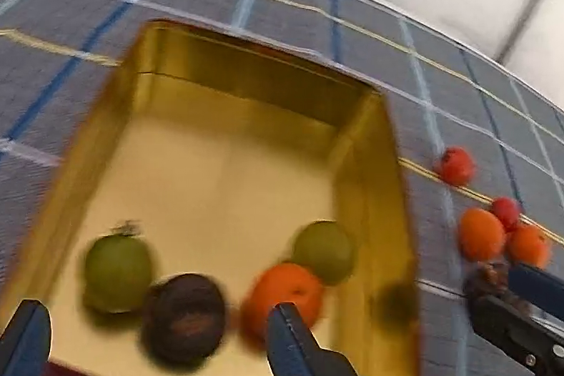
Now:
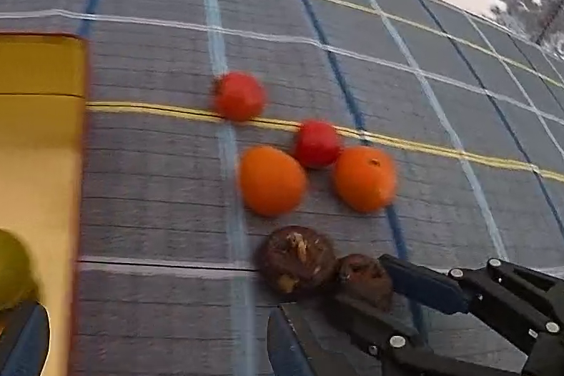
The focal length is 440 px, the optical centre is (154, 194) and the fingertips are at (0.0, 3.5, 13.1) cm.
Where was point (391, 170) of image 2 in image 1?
[547, 247]
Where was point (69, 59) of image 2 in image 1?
[356, 101]
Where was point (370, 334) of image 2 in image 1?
[528, 344]
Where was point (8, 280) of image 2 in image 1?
[345, 265]
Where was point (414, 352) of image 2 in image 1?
out of view
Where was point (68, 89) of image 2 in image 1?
[343, 123]
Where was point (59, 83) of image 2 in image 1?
[339, 117]
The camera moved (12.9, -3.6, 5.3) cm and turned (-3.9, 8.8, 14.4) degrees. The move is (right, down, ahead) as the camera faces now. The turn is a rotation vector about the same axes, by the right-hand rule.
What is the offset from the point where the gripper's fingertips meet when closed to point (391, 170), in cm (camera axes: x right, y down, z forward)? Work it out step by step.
Same point in image 1: (547, 247)
Lens distortion: too large to triangulate
Estimated depth ~ 23.3 cm
Right of the camera ~ 14.0 cm
Down from the camera ~ -1.4 cm
From the fingertips = (right, down, depth) - fingertips = (14.0, -1.4, 23.3) - (0.0, 3.5, 13.1) = (14.0, -4.9, 10.2) cm
Between the fingers? no
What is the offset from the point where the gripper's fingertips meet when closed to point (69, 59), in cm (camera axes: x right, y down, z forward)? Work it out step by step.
Same point in image 1: (356, 101)
Lens distortion: too large to triangulate
Estimated depth ~ 24.7 cm
Right of the camera ~ -5.0 cm
Down from the camera ~ -7.9 cm
From the fingertips = (right, down, depth) - fingertips = (-5.0, -7.9, 24.7) - (0.0, 3.5, 13.1) = (-5.0, -11.4, 11.6) cm
Between the fingers? no
